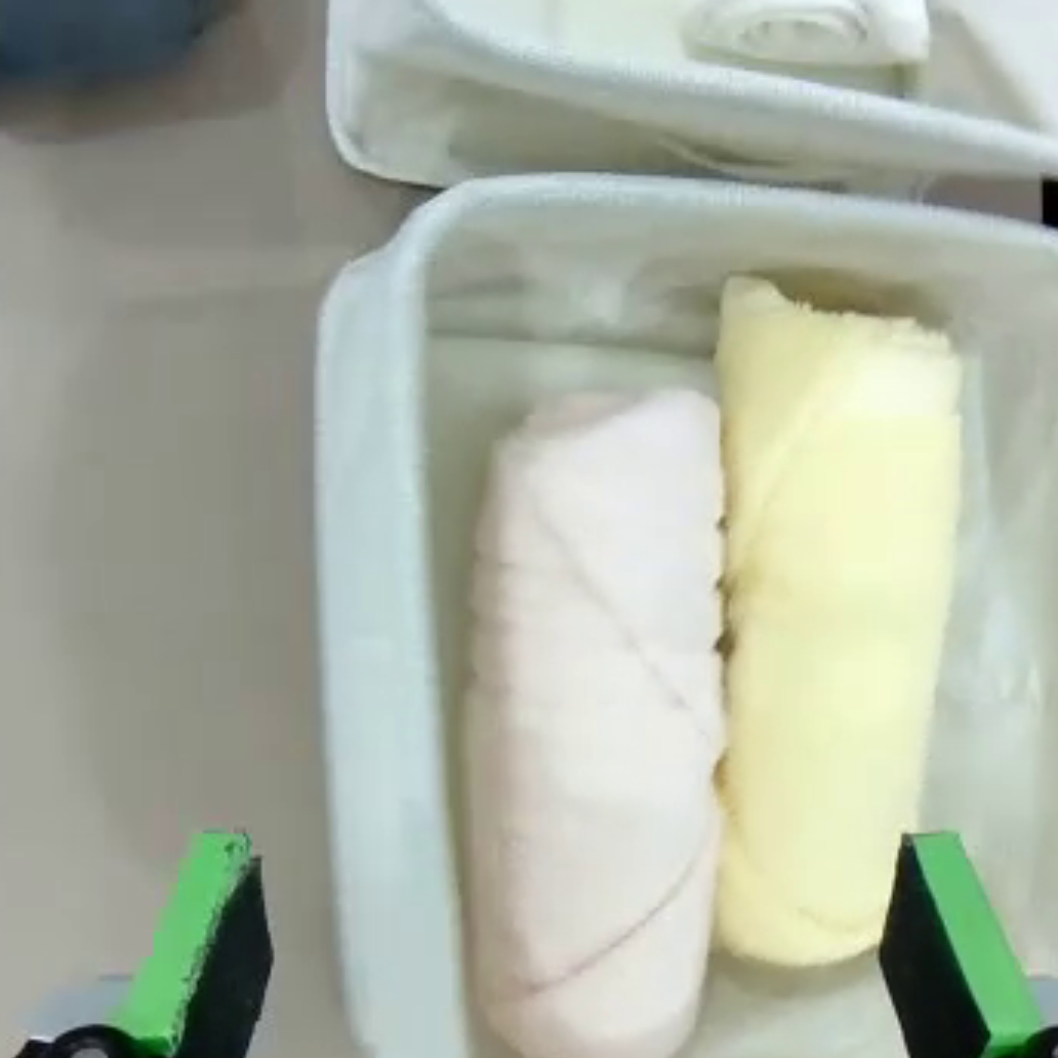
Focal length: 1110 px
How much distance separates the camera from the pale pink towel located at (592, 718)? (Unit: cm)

Roughly 32.0 centimeters.

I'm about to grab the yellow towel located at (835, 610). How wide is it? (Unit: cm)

Probably around 6.9 centimeters.

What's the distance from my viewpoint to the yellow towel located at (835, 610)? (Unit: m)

I'd estimate 0.326 meters.

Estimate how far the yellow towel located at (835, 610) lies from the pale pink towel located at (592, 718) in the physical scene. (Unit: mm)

Somewhere around 79 millimeters.

